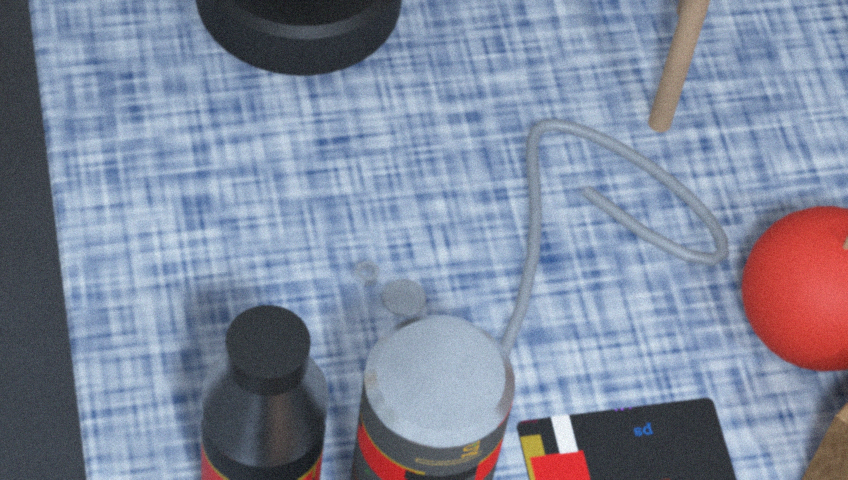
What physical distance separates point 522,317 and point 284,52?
165mm

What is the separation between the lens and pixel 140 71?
3.138ft

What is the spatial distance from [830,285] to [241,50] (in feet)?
0.95

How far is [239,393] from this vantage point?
745 millimetres

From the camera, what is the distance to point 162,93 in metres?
0.95

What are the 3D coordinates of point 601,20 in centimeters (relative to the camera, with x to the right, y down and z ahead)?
(8.5, -10.5, 99.8)

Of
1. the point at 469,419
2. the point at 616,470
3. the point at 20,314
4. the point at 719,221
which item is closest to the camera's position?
the point at 469,419

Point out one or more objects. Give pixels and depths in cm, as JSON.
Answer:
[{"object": "bottle", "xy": [264, 402], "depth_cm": 74.4}]

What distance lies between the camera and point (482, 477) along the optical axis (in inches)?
29.66

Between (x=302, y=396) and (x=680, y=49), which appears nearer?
(x=302, y=396)

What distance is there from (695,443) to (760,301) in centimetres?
6.5

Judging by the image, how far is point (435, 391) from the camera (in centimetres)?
72.5

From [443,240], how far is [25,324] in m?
1.04

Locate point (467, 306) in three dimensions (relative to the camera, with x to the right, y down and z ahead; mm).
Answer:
(19, 29, 903)

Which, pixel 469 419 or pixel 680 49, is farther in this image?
pixel 680 49

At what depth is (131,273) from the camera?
89.7 centimetres

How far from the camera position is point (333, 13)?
0.94 m

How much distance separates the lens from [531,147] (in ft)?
3.10
